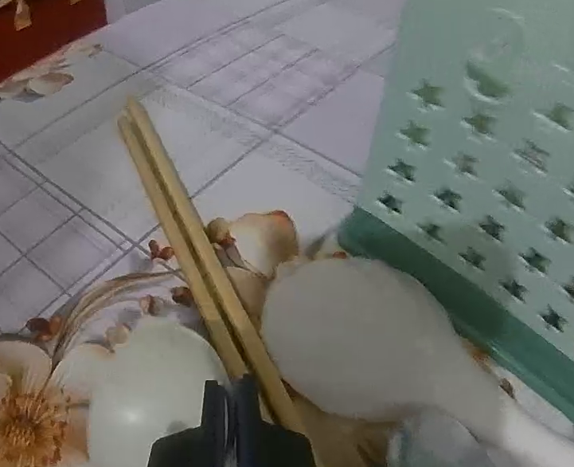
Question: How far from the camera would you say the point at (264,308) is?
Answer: In camera coordinates, the point at (264,308) has a depth of 18.2 cm.

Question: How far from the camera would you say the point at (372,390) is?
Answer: In camera coordinates, the point at (372,390) has a depth of 15.9 cm.

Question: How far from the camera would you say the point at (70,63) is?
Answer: In camera coordinates, the point at (70,63) has a depth of 28.1 cm.

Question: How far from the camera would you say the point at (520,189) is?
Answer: In camera coordinates, the point at (520,189) has a depth of 14.0 cm.

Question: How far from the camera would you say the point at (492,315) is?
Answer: In camera coordinates, the point at (492,315) has a depth of 17.3 cm.

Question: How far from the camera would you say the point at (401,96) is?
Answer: In camera coordinates, the point at (401,96) has a depth of 15.1 cm.

